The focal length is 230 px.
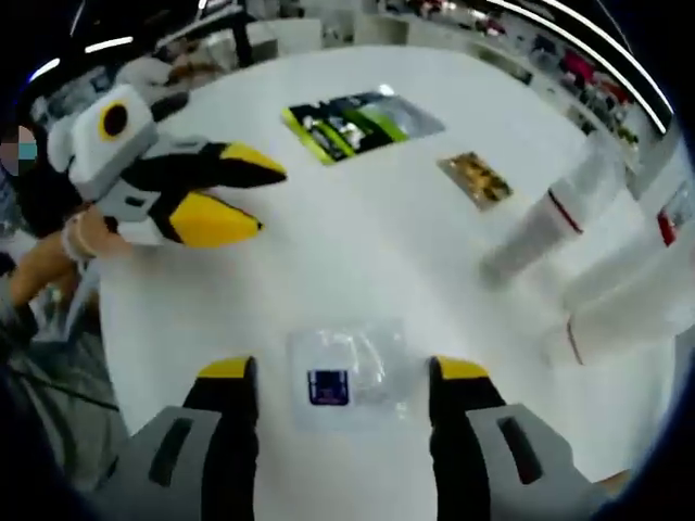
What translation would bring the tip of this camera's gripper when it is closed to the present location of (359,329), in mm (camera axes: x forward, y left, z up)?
(3, 3, 14)

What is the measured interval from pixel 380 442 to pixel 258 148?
26.4 cm

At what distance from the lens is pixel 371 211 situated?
6.60 inches

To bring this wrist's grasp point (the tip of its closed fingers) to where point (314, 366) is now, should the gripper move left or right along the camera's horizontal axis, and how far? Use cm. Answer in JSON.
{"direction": "left", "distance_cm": 2.9}

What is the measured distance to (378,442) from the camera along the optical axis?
101mm

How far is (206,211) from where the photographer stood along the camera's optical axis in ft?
0.33

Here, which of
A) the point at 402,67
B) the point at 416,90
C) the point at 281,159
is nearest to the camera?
the point at 281,159

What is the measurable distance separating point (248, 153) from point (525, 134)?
1.321 feet

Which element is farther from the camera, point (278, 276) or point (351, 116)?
point (351, 116)

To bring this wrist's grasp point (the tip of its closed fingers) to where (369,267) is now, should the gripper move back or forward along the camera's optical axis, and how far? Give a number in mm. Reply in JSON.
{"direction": "forward", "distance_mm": 21}

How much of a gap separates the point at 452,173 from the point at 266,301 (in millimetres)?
191

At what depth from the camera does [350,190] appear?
0.18 m

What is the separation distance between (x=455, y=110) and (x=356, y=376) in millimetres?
347

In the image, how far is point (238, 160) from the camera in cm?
12.6

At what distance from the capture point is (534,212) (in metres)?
0.09

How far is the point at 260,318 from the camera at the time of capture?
13.3cm

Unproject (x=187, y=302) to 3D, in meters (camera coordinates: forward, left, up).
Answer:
(0.135, 0.112, -0.031)

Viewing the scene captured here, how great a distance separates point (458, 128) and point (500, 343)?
246mm

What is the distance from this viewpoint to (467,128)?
0.759ft

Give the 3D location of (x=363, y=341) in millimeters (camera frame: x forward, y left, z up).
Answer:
(127, -10, -47)

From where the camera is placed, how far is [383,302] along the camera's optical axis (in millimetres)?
138

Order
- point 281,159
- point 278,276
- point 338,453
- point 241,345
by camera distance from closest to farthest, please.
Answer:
point 338,453 < point 241,345 < point 278,276 < point 281,159

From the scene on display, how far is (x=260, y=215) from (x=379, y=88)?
0.27 meters

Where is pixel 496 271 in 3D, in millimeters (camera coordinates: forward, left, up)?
(147, -113, -10)

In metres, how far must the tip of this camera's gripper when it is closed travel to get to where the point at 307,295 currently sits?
0.05
